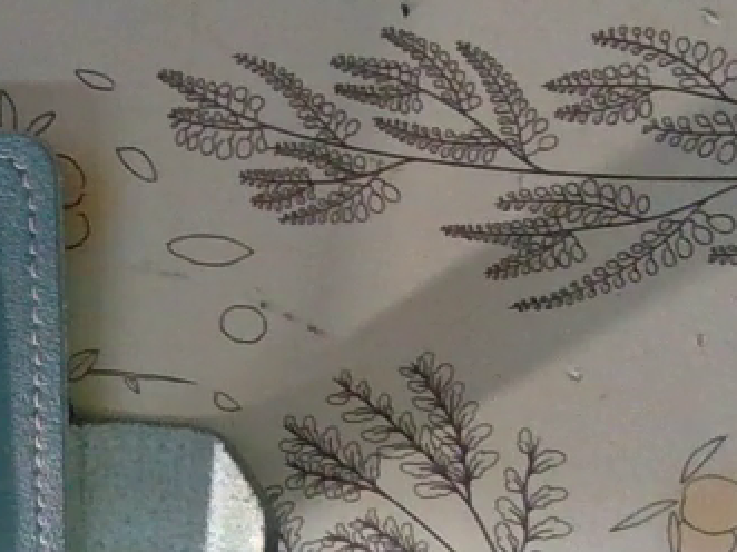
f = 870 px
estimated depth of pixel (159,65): 11.1 cm
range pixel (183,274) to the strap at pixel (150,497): 3.4 cm
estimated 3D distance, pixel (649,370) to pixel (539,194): 2.8 cm
